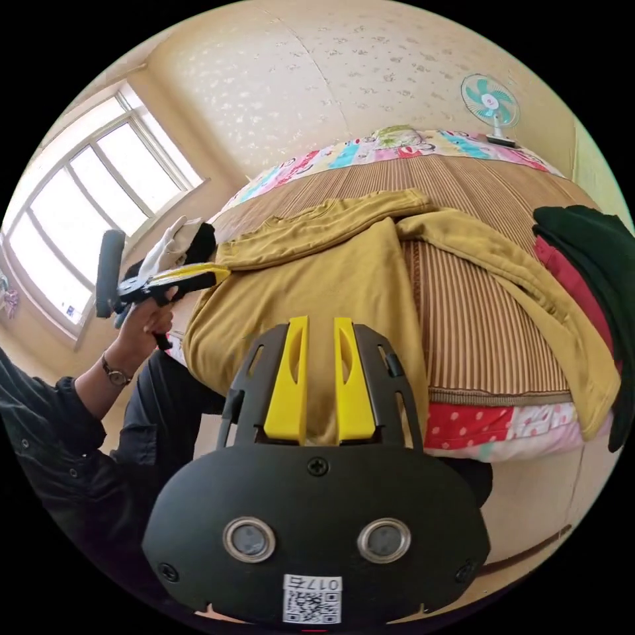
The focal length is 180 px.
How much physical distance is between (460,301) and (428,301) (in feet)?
0.157

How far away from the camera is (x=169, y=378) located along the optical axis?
0.460m

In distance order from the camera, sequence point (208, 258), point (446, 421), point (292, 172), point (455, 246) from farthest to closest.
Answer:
point (292, 172) → point (208, 258) → point (455, 246) → point (446, 421)

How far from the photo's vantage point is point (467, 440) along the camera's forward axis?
142 mm

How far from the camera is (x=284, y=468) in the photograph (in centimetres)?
4.4

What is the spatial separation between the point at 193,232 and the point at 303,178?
614mm

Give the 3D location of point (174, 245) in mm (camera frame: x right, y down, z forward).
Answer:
(-524, -285, 517)

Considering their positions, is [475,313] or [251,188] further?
[251,188]

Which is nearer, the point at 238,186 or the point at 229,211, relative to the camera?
the point at 229,211

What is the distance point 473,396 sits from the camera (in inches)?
5.99

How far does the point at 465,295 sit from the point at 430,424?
18.0cm

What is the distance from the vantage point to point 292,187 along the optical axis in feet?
2.492

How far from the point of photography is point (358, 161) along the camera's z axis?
2.284ft

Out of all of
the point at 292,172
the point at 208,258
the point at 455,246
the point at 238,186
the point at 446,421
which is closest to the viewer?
the point at 446,421

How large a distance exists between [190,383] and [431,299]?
2.141 feet

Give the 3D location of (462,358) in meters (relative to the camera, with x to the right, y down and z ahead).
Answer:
(0.169, 0.040, 0.177)

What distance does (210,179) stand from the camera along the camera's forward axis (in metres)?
1.432

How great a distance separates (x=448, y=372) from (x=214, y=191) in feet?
7.742

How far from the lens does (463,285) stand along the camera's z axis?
8.60 inches

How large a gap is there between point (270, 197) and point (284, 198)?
18.3 cm

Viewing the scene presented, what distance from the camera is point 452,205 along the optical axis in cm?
31.5

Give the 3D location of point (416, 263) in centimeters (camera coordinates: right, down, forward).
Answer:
(16.1, -9.9, 27.0)

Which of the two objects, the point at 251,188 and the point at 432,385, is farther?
the point at 251,188
